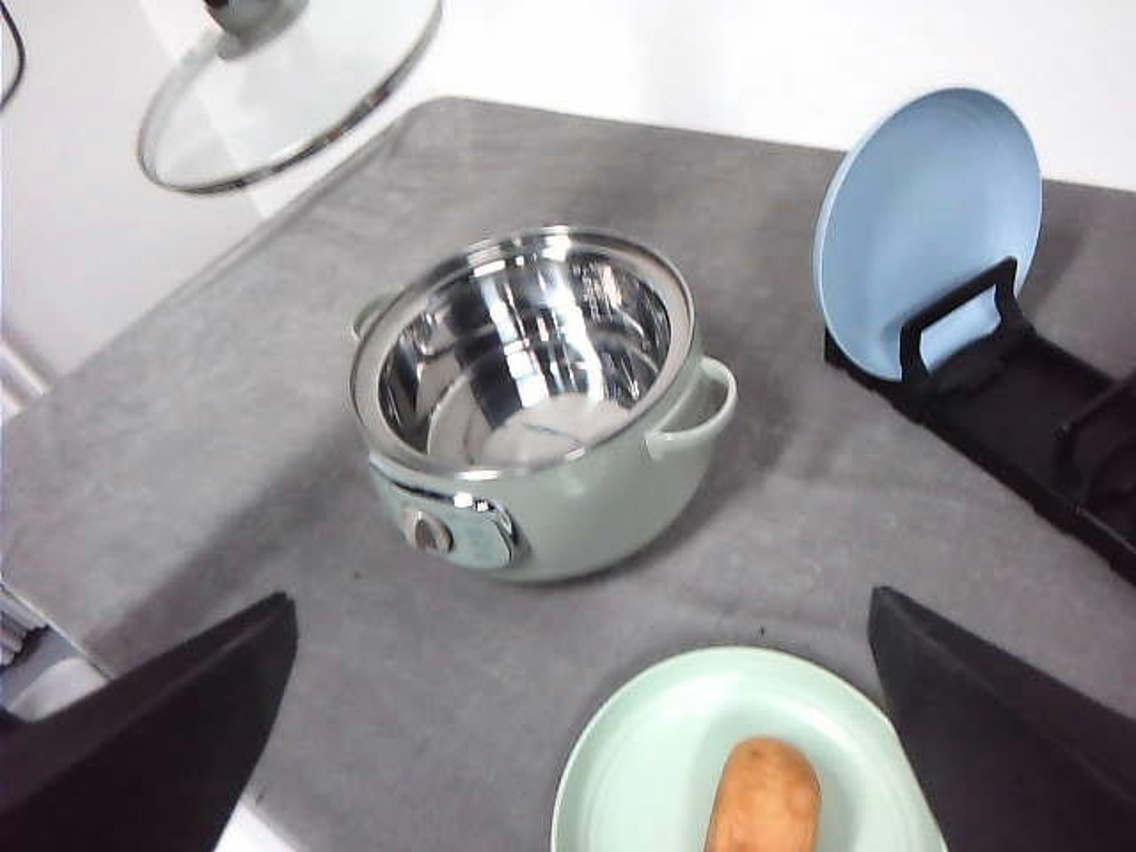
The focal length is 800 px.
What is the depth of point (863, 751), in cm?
44.1
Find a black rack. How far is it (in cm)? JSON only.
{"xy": [1032, 412], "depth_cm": 56.8}
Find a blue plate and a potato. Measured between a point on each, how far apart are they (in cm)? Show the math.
Blue plate: at (932, 199), depth ≈ 57.7 cm
Potato: at (767, 803), depth ≈ 39.2 cm
Offset in the image plane ≈ 38.0 cm
Depth offset = 57.7 - 39.2 = 18.5 cm
Total distance = sqrt(offset in the image plane^2 + depth offset^2) = sqrt(38.0^2 + 18.5^2) = 42.3 cm
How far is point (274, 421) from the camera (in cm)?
73.6
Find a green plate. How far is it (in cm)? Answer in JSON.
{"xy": [641, 776], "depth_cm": 46.0}
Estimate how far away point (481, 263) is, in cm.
60.7
